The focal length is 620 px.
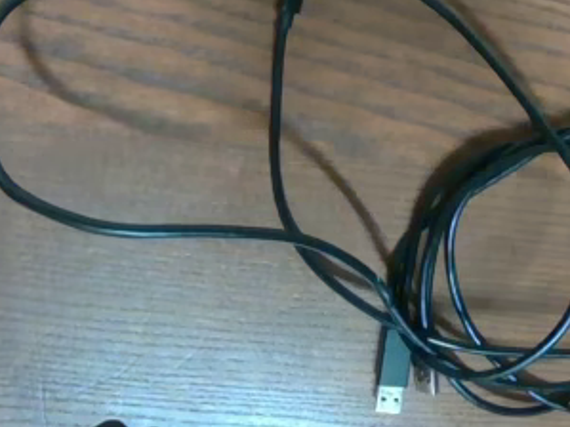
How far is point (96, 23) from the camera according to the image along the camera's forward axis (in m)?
0.279

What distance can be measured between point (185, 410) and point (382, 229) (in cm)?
12.0

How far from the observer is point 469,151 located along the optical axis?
0.950 feet

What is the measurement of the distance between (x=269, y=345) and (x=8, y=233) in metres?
0.117

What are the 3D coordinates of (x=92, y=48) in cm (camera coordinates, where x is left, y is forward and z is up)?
(7.8, 27.9, 6.8)

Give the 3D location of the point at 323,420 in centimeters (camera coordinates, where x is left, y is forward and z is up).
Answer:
(-1.8, 28.7, -9.7)

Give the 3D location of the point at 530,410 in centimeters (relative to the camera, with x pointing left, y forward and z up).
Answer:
(-12.2, 28.9, -9.9)

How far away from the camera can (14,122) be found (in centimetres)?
27.8

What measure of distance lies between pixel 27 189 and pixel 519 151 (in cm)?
21.5

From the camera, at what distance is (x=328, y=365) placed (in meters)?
0.287

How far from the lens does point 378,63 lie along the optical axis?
0.286 meters

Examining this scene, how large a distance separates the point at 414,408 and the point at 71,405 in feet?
0.500

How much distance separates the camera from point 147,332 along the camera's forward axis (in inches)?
11.10

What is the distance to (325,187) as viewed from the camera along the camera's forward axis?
0.286m

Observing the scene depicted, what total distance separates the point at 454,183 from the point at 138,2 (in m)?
0.159

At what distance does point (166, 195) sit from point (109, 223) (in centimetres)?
2.6

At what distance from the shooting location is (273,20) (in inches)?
11.16

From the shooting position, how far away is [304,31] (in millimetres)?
284
